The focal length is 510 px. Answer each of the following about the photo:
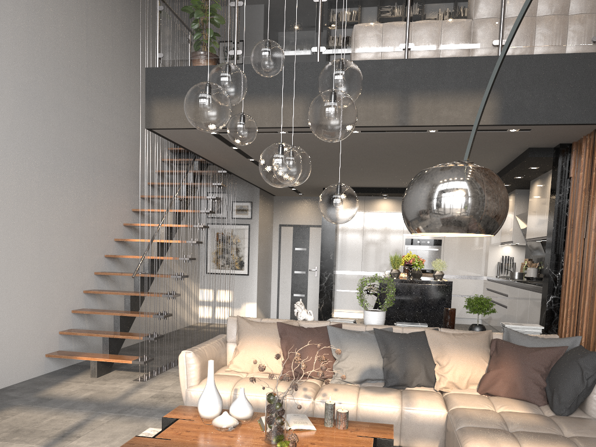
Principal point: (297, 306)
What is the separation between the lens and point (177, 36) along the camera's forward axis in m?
5.14

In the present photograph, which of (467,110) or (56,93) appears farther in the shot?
(56,93)

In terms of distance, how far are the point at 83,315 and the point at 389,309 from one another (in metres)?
3.83

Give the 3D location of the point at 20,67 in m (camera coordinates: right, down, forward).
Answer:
(-2.76, -2.37, 5.07)

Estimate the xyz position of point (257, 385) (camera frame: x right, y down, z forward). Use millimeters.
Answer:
(-317, 621, 3999)

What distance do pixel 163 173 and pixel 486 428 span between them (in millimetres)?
6631

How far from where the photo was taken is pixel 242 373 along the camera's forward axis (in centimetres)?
438

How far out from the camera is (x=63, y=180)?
5.82 meters

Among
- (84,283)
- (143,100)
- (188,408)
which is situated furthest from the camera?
(143,100)

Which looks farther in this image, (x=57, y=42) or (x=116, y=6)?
(x=116, y=6)

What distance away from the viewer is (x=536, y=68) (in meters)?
4.50

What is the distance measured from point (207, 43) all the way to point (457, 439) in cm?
439

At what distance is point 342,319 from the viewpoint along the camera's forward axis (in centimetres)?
501

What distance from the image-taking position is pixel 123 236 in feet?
23.5

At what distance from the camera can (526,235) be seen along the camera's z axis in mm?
7167

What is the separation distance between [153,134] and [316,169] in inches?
105

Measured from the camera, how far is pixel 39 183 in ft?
17.8

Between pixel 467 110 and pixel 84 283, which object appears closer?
pixel 467 110

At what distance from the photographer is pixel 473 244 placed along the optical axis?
30.3ft

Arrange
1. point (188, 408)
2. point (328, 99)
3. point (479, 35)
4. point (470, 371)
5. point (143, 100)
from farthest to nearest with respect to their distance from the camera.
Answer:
point (143, 100) > point (479, 35) > point (470, 371) > point (188, 408) > point (328, 99)

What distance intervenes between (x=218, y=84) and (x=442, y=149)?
3.68m

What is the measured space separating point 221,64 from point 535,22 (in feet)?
11.0

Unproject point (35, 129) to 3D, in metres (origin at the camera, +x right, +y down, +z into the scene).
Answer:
(-2.74, -1.85, 5.32)
